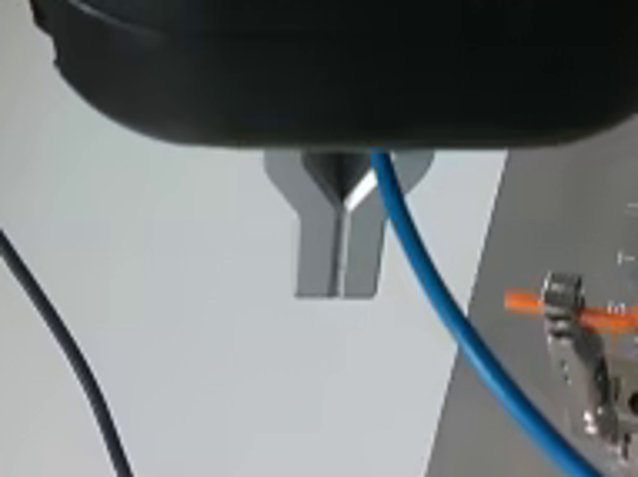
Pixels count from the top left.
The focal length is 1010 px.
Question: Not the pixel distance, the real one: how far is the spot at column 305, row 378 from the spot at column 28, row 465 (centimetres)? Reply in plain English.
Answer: From the spot at column 305, row 378 to the spot at column 28, row 465 it is 34.9 centimetres.

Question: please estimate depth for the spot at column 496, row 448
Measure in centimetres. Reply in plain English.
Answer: From the lens, the spot at column 496, row 448 is about 33.8 centimetres away.

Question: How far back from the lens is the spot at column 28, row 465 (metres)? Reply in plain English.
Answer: Measured from the camera, the spot at column 28, row 465 is 1.181 metres away.

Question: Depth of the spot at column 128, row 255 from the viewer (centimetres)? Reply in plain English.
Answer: The spot at column 128, row 255 has a depth from the camera of 129.1 centimetres.

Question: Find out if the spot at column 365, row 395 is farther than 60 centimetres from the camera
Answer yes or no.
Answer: Yes

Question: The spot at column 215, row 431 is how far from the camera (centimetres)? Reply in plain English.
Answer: The spot at column 215, row 431 has a depth from the camera of 112.6 centimetres.

